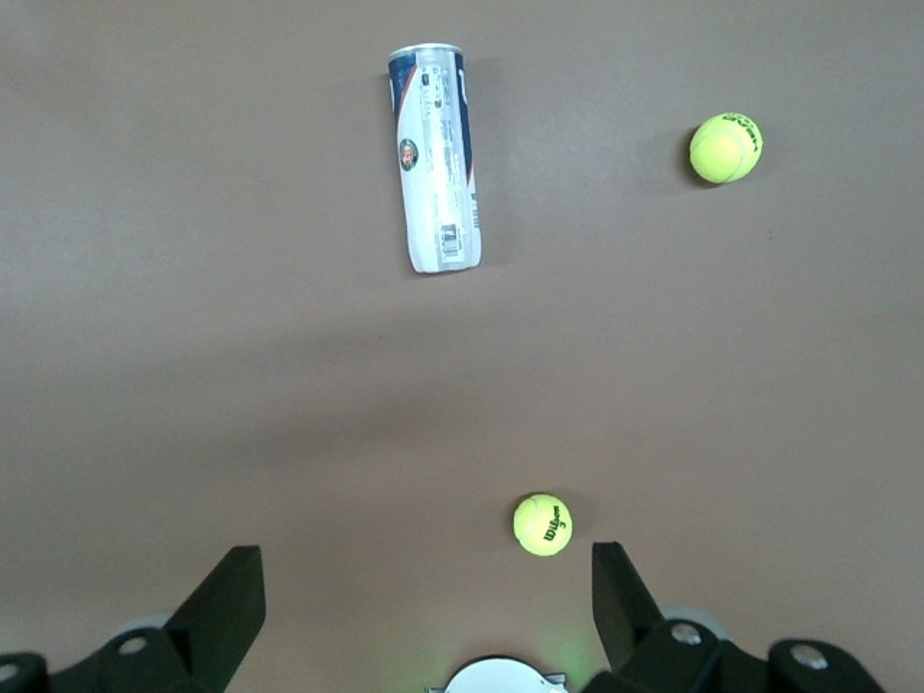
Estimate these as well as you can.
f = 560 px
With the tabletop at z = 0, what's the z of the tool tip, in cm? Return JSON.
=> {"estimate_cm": 48.5}
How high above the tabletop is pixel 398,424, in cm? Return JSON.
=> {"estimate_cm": 0.0}
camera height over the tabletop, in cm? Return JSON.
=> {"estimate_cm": 63.2}
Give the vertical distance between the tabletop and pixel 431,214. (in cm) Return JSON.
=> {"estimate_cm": 6.7}
